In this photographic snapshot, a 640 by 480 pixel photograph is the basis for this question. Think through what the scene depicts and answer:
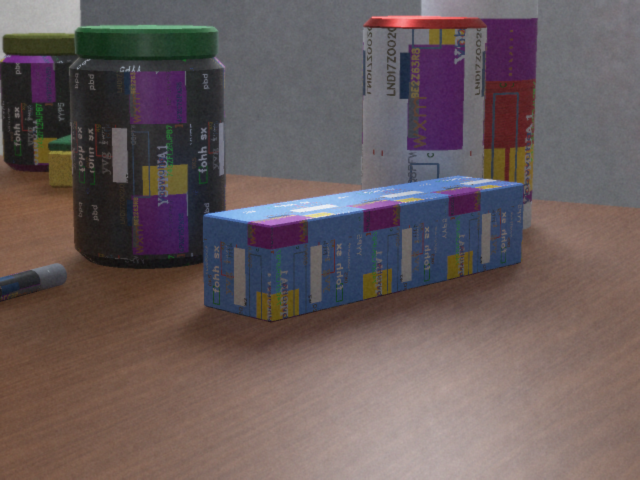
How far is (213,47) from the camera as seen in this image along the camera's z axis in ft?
2.238

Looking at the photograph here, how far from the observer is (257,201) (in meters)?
0.895

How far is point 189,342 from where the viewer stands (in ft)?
1.769

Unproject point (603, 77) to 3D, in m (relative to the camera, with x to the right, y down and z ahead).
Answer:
(0.249, -0.143, 1.204)

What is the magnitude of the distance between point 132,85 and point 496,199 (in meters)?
0.186

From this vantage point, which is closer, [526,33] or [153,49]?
[153,49]

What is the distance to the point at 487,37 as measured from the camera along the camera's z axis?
2.498ft

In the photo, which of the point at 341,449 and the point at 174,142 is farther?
the point at 174,142

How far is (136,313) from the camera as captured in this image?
23.10 inches

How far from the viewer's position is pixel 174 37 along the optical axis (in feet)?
2.166

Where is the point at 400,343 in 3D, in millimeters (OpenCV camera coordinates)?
(32, 41, 539)

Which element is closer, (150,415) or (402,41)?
(150,415)

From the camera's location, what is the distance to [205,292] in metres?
0.597

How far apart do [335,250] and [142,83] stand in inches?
5.41

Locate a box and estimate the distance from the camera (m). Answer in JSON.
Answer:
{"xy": [358, 245], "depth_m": 0.604}

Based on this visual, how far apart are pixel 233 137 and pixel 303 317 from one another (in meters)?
0.842

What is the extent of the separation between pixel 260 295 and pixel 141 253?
0.118 metres

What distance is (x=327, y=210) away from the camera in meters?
0.603
